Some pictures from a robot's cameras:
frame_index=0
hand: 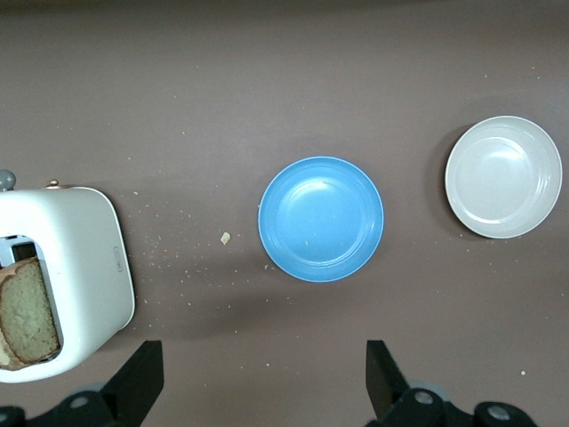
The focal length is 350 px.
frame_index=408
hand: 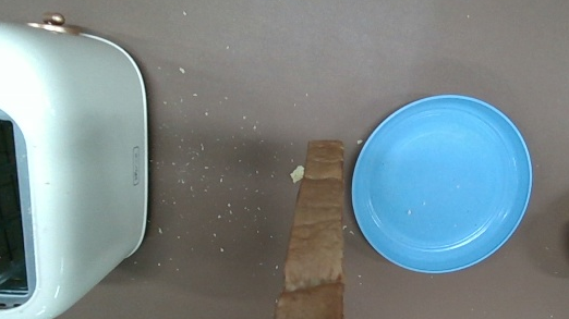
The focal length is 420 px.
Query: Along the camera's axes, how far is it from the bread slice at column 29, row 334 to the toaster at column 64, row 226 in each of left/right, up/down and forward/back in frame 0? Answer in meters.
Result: right 0.010 m; up 0.111 m; forward 0.042 m
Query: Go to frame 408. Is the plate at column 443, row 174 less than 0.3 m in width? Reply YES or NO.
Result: YES
